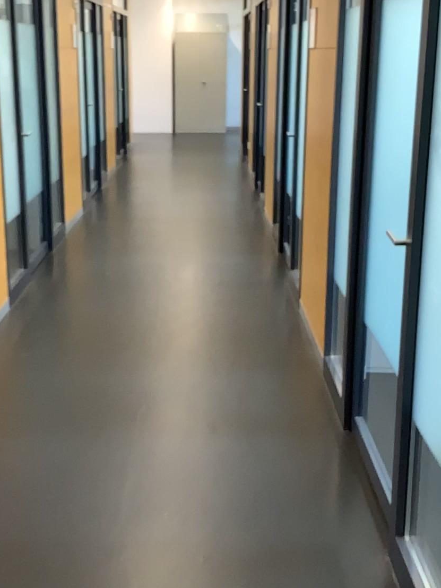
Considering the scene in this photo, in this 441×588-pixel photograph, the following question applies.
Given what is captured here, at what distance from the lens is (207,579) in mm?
2622

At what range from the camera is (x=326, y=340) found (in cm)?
420

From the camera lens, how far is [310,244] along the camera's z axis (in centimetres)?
446

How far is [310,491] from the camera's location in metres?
3.15

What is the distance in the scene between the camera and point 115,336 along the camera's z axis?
4.74m

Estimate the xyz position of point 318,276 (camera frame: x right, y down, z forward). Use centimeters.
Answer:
(49, -9, 431)

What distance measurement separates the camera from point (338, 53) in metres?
3.84

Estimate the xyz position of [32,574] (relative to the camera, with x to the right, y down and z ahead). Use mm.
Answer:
(-574, 854, 2628)

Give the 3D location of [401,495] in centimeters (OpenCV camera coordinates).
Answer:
(54, 60, 258)

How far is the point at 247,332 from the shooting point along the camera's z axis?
4833mm

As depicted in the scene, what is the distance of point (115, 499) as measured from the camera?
3.06 meters

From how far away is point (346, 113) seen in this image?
12.5 ft
